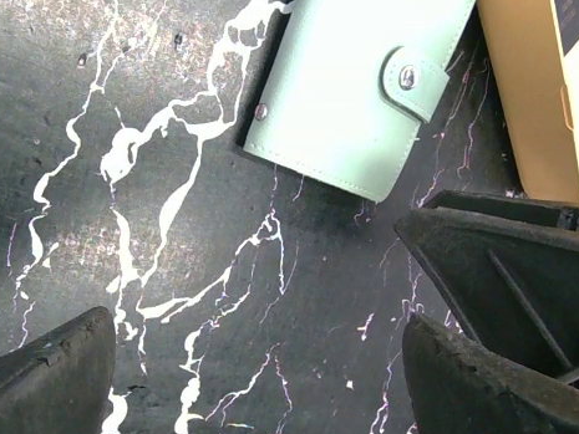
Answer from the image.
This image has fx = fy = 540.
Q: Less than 9 inches from the camera: is that where pixel x=437, y=415 is? Return a boolean.
A: True
Q: What depth would a depth sensor at the camera report for pixel x=199, y=323? Use inches. Digits only.
A: 8.9
Q: Pixel x=223, y=315 farther than pixel x=181, y=144 by? Use inches. Digits only.
A: 1.2
Q: the depth at pixel x=420, y=161? Use inches. Digits only.
A: 10.8
